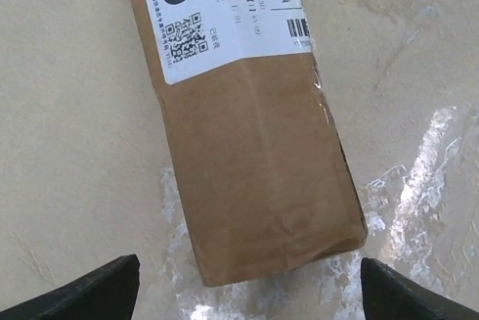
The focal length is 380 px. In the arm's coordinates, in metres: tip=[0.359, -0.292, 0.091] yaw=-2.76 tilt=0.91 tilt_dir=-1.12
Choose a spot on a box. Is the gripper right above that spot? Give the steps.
Box: pixel (270, 201)
Going straight down, the gripper lands at: (248, 266)
Error right in the picture ~ 0.009 m
Error up in the picture ~ 0.025 m
Picture right, in the arm's axes = (cos(yaw), sin(yaw)) = (cos(-2.76), sin(-2.76)) = (-0.928, -0.372)
Picture up, in the arm's axes = (-sin(yaw), cos(yaw)) = (0.372, -0.928)
Move = error right * picture right + error up * picture up = 0.009 * (-0.928, -0.372) + 0.025 * (0.372, -0.928) = (0.001, -0.027) m
New position = tip + move = (0.359, -0.292) + (0.001, -0.027) = (0.360, -0.319) m
Distance to move = sqrt(0.001**2 + (-0.027)**2) = 0.027 m
Lined up (within 0.02 m)? 0.027 >= 0.02, so no
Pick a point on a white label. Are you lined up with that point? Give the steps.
White label: pixel (216, 15)
Going straight down, the gripper lands at: (248, 266)
Error right in the picture ~ -0.012 m
Error up in the picture ~ 0.099 m
Picture right, in the arm's axes = (cos(yaw), sin(yaw)) = (cos(-2.76), sin(-2.76)) = (-0.928, -0.372)
Picture up, in the arm's axes = (-sin(yaw), cos(yaw)) = (0.372, -0.928)
Move = error right * picture right + error up * picture up = -0.012 * (-0.928, -0.372) + 0.099 * (0.372, -0.928) = (0.048, -0.087) m
New position = tip + move = (0.359, -0.292) + (0.048, -0.087) = (0.407, -0.379) m
Distance to move = sqrt(0.048**2 + (-0.087)**2) = 0.099 m
Lined up (within 0.02 m)? 0.099 >= 0.02, so no
